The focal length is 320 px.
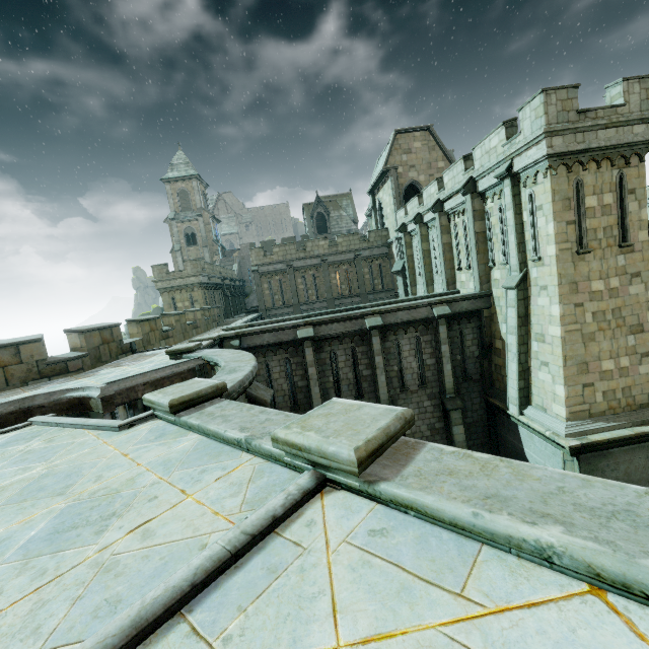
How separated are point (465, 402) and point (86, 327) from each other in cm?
1690

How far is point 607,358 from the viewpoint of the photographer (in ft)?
38.3

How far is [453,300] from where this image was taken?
50.8 ft

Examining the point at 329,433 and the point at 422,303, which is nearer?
the point at 329,433

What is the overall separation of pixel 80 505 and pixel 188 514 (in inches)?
47.3

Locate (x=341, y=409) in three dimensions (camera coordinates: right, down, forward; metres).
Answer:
(0.17, 0.84, 3.20)

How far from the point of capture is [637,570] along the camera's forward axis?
144cm

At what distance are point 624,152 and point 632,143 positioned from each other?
0.31m

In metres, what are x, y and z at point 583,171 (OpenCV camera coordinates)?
(8.94, -5.27, 11.20)

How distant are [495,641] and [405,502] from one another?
836mm

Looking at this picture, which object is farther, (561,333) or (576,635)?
(561,333)

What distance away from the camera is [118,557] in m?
2.23

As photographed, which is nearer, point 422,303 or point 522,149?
point 522,149

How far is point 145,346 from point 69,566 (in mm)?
14976

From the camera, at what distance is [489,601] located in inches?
61.1

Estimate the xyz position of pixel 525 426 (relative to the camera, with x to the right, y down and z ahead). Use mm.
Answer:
(8282, 4193, 13352)

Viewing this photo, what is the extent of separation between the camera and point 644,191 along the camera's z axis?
11414 millimetres

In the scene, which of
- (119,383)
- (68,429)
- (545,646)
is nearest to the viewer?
(545,646)

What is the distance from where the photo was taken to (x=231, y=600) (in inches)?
69.7

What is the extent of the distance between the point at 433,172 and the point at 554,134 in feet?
59.7

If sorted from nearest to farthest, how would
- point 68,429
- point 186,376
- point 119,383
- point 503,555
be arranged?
point 503,555 < point 68,429 < point 119,383 < point 186,376

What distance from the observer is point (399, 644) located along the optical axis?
1434 millimetres

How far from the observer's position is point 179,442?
3.99 metres
